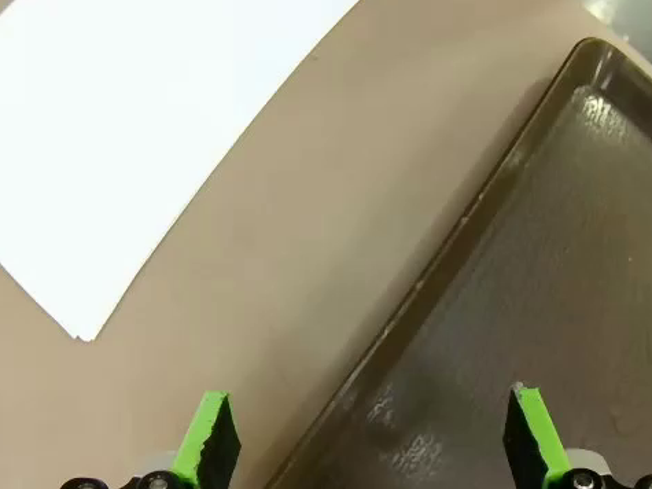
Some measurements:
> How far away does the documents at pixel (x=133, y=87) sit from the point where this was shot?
The camera is 26.7 centimetres from the documents at pixel (x=133, y=87).
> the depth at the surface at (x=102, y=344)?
The camera is 23.9 centimetres from the surface at (x=102, y=344).
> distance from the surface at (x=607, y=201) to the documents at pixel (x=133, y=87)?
approx 29.2 centimetres
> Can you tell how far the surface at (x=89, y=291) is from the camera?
24.4 centimetres or so.
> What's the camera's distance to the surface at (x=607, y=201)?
About 26.7 centimetres from the camera.
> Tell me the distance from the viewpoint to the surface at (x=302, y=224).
It's roughly 25.8 centimetres from the lens.
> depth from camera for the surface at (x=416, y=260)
It's about 25.8 centimetres away.
